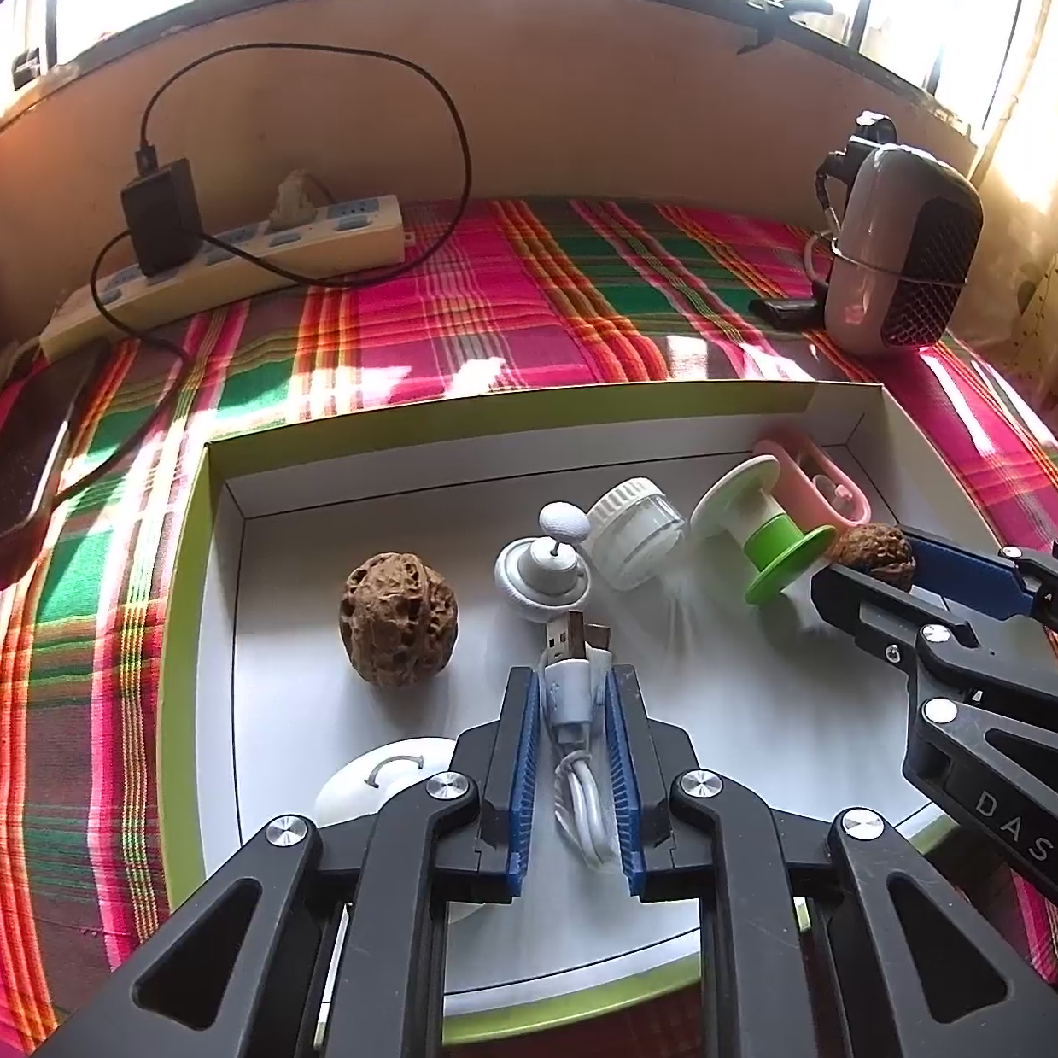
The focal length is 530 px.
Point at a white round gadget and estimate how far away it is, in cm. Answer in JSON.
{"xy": [542, 575], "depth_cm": 13.0}
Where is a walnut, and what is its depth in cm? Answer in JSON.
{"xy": [400, 617], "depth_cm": 11.1}
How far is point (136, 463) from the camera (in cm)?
16.0
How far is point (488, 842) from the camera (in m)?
0.068
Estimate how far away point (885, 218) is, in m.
0.189
